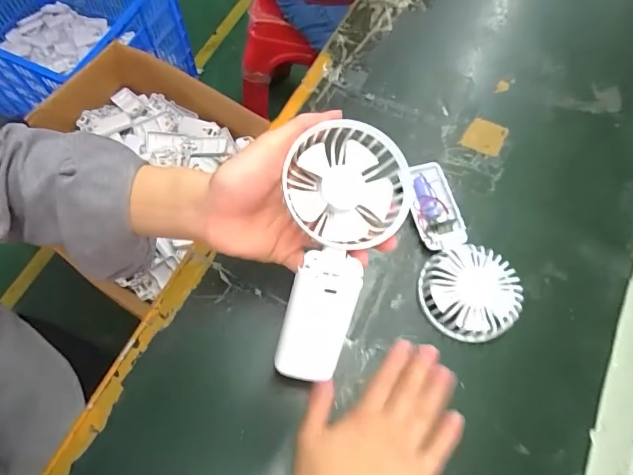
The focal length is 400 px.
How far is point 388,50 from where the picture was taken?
534mm

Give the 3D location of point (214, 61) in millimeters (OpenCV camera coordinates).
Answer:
(-368, -629, 1405)

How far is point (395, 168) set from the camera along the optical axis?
30.2 centimetres

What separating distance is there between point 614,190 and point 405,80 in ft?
0.85

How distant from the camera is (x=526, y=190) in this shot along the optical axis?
18.26 inches

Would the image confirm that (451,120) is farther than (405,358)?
Yes

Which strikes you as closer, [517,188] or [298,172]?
[298,172]

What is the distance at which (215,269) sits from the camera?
0.41m

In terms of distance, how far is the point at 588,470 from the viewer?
360mm

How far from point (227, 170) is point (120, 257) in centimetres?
14.5

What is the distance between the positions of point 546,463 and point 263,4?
0.89 meters

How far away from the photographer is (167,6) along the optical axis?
107.7cm

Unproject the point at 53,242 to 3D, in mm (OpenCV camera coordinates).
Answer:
(-240, 5, 344)

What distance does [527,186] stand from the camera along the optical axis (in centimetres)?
46.6

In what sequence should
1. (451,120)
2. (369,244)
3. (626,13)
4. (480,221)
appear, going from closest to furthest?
(369,244), (480,221), (451,120), (626,13)

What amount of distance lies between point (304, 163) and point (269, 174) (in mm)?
29

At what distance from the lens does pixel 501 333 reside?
15.68 inches

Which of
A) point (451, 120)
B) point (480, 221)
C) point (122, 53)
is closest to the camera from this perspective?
point (480, 221)

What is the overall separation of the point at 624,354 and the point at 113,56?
0.91 metres

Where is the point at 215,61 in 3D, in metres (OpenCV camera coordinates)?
(-0.367, -0.628, 1.408)

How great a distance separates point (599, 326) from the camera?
408mm

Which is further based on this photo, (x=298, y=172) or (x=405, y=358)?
(x=405, y=358)

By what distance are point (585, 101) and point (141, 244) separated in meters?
0.53
